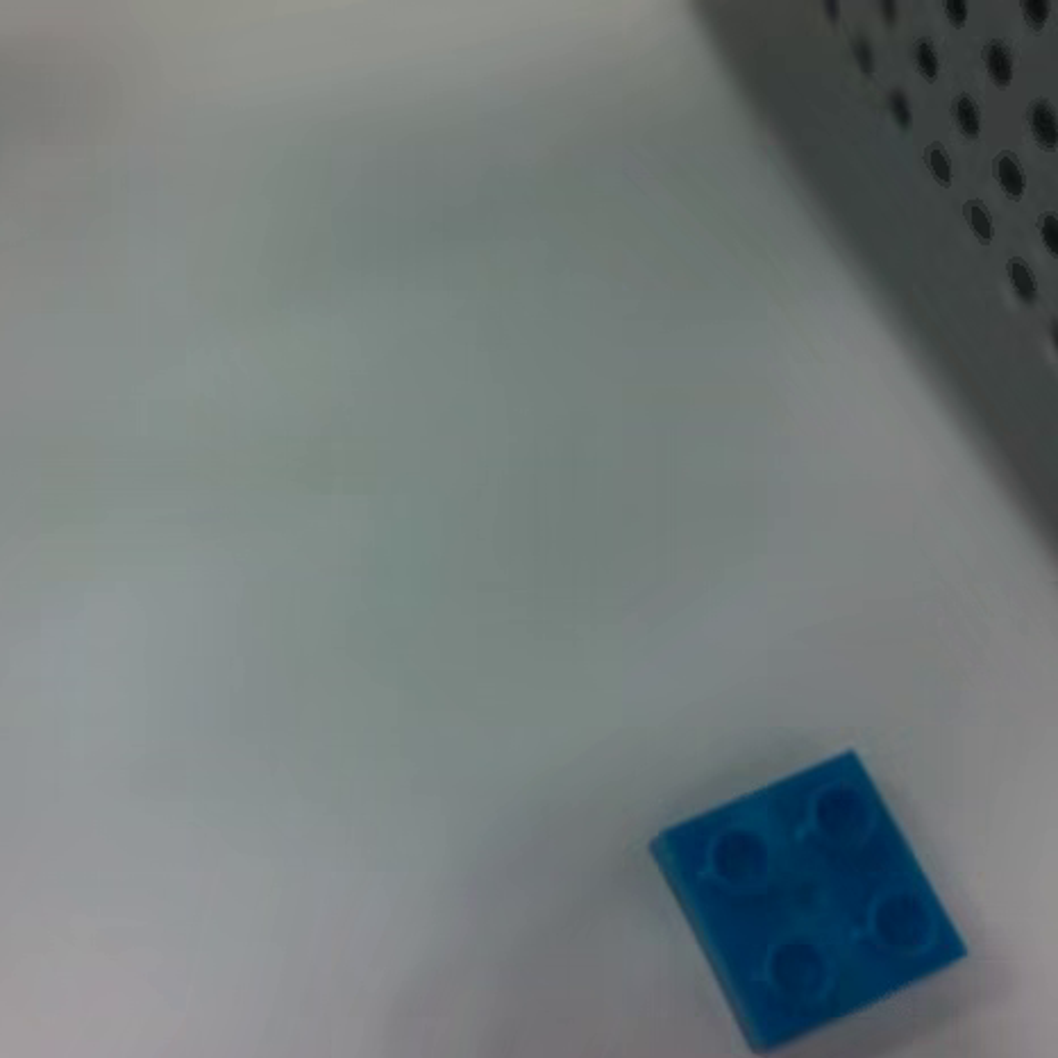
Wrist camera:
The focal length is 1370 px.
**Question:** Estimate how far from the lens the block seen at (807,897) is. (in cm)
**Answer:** ~19.3 cm.

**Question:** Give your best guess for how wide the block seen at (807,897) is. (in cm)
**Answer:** ~3.3 cm.

